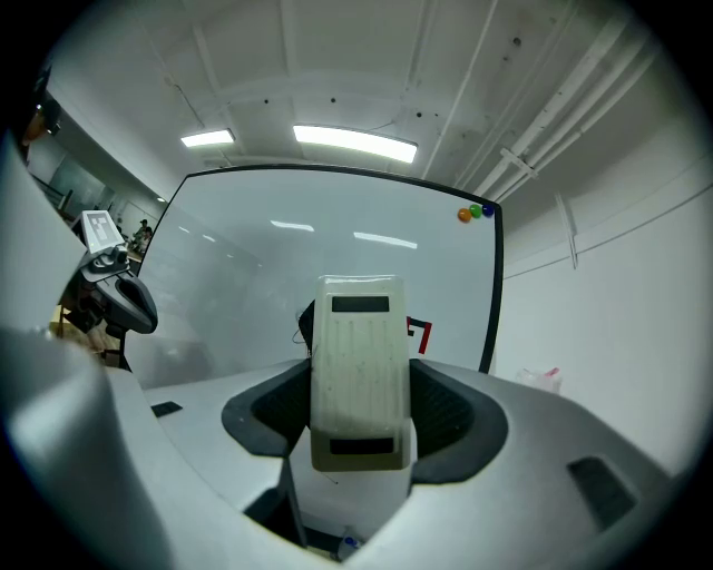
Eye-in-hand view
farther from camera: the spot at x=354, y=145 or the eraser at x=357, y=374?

spot at x=354, y=145

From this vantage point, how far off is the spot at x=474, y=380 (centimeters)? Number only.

5.6

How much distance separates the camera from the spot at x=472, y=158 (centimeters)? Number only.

145.0

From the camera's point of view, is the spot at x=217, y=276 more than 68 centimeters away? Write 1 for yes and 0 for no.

0

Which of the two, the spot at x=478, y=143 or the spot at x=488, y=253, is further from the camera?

spot at x=478, y=143

